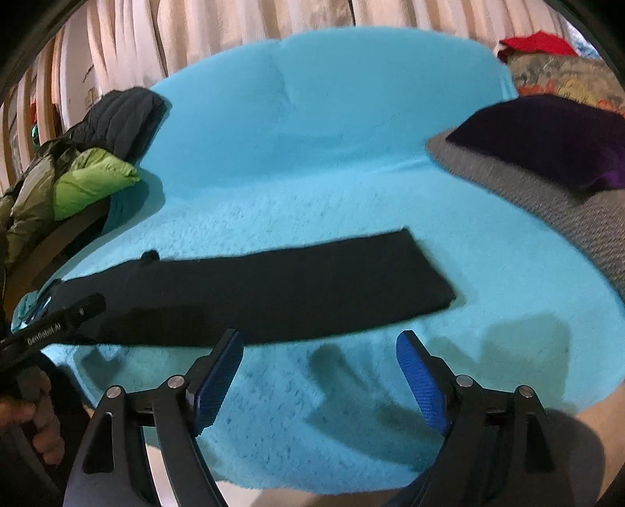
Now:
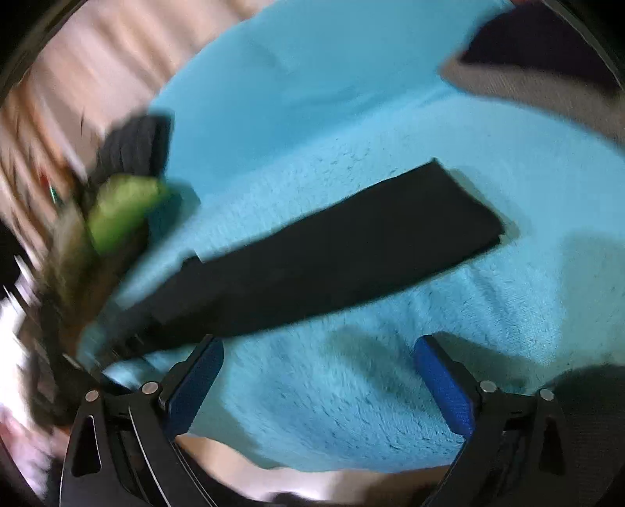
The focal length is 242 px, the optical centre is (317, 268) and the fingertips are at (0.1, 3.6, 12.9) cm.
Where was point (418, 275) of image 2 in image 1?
[378, 321]
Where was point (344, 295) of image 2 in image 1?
[312, 327]
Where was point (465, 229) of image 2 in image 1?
[424, 292]
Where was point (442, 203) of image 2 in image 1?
[409, 267]
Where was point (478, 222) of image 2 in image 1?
[434, 288]
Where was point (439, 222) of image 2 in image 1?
[403, 282]
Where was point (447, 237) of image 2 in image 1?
[408, 295]
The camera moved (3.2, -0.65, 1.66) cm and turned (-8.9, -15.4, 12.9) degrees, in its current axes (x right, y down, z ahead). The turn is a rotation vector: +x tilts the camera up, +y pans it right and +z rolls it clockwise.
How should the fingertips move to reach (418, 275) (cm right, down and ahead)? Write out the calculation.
Match in image 1: (378, 321)
Lens distortion: too large to triangulate
Depth by eye ≈ 13.6 cm
Right of the camera ≈ 6.0 cm
Down from the camera ≈ 0.4 cm
From the fingertips = (right, down, depth) - fingertips = (6.0, 0.4, 13.6) - (0.1, 3.6, 12.9) = (5.9, -3.2, 0.7) cm
Would the fingertips close on that exact spot? no
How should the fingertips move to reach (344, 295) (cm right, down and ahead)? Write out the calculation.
Match in image 1: (312, 327)
Lens distortion: small
Without the rotation = (312, 327) rotated by (8.9, 15.4, -12.9) degrees = (387, 282)
Parallax in x = 387 - 344 = 43 px
Pixels from centre = 387 - 317 = 70 px
Depth = (focal length * move right - pixels from centre * move ahead) / parallax = (242 * 3.2 - 70 * 1.66) / 43 = (774.4 - 116.2) / 43 = 658.2 / 43 = 15.3 cm
Right of the camera = (x - centre x) * depth / focal length = (344 - 317) * 15.3 / 242 = 1.7 cm
Down from the camera = (y - centre y) * depth / focal length = (295 - 268) * 15.3 / 242 = 1.7 cm
From the fingertips = (right, down, depth) - fingertips = (1.7, 1.7, 15.3) - (0.1, 3.6, 12.9) = (1.6, -1.9, 2.4) cm
Would the fingertips close on that exact spot? no
